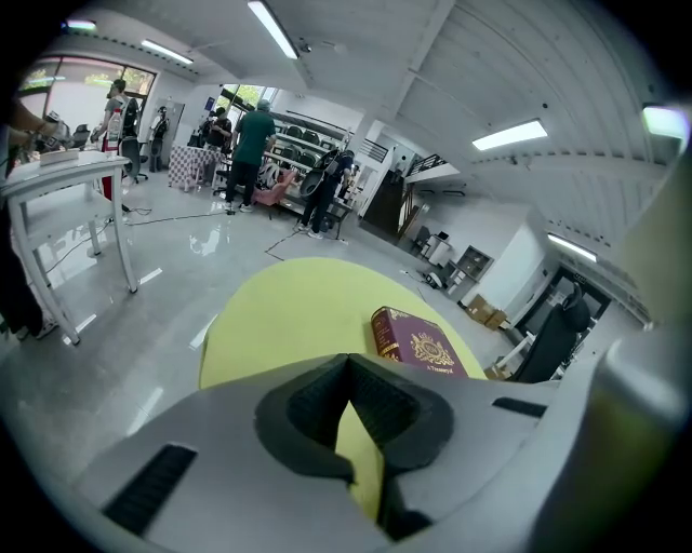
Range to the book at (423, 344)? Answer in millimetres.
approximately 234 mm
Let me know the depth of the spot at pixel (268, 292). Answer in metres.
approximately 0.248 m
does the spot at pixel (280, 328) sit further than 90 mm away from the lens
yes
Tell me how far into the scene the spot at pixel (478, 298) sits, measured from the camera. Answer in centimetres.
approximately 291.3 cm
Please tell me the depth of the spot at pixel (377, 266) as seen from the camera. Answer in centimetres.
approximately 285.5 cm
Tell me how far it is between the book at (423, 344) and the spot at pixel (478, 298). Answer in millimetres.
approximately 3853 mm
